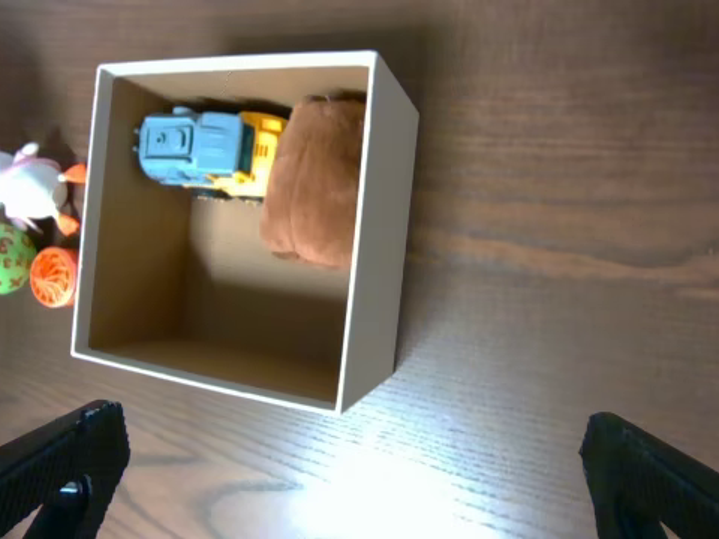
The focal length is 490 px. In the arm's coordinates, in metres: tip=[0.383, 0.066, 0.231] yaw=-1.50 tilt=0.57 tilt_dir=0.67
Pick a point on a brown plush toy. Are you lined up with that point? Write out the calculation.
Brown plush toy: pixel (306, 229)
Going straight down, the gripper lands at: (475, 331)
Error right in the image ≈ -0.083 m
Error up in the image ≈ 0.061 m
Image right, in the arm's axes = (cos(yaw), sin(yaw)) = (cos(-1.50), sin(-1.50)) = (0.071, -0.997)
Image up, in the arm's axes = (-sin(yaw), cos(yaw)) = (0.997, 0.071)
Move = error right × image right + error up × image up = -0.083 × (0.071, -0.997) + 0.061 × (0.997, 0.071) = (0.055, 0.087) m
Target = tip + move = (0.383, 0.066) + (0.055, 0.087) = (0.438, 0.153) m
Length of the move = √(0.055² + 0.087²) = 0.103 m
Lined up (within 0.02 m)? 0.103 ≥ 0.02, so no
